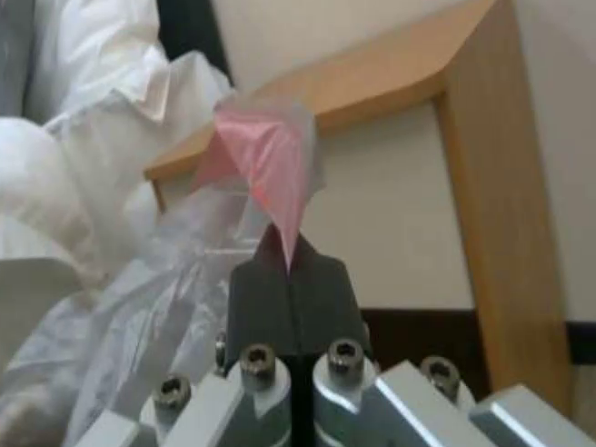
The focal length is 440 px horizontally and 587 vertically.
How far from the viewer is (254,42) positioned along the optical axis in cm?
82.5

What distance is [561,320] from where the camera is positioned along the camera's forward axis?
0.68 m

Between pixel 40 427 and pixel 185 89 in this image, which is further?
pixel 185 89

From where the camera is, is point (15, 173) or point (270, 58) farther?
point (270, 58)

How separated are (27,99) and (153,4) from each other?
0.25 m

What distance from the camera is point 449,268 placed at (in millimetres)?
408

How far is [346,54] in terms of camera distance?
687 millimetres

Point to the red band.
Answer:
[265, 151]

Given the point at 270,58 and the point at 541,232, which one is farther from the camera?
the point at 270,58

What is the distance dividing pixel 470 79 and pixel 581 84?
0.962ft

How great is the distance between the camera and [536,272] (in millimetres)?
571

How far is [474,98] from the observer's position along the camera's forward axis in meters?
0.41

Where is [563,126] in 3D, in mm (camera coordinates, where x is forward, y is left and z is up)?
(628, -353, 98)

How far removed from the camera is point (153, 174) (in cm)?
54.8

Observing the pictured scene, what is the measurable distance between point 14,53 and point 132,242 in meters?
0.30

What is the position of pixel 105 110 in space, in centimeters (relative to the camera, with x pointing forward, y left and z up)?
(63.7, 29.0, 12.8)

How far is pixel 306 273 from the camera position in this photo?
12.1cm

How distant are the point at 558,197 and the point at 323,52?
38.8 cm
